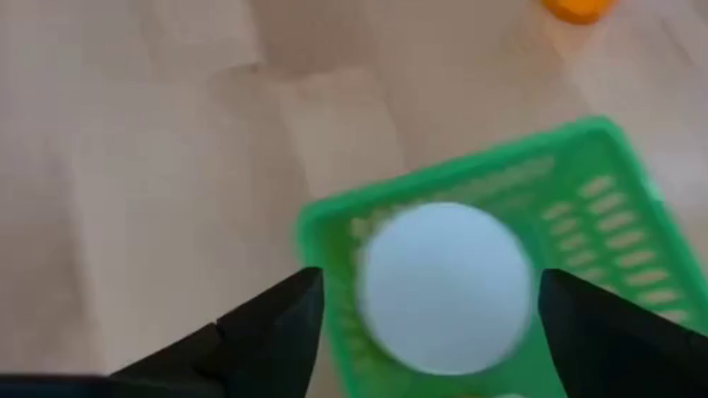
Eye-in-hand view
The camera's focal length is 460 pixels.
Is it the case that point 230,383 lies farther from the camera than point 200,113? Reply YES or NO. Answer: NO
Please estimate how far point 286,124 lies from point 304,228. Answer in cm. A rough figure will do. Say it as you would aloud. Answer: Nine centimetres
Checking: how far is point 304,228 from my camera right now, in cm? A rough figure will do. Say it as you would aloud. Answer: Thirteen centimetres
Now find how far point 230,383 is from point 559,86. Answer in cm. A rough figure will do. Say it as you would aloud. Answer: Twenty-one centimetres
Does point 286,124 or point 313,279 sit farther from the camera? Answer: Point 286,124
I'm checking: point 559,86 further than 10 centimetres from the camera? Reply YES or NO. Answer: YES
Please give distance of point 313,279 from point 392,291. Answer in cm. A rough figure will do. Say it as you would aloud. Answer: Two centimetres
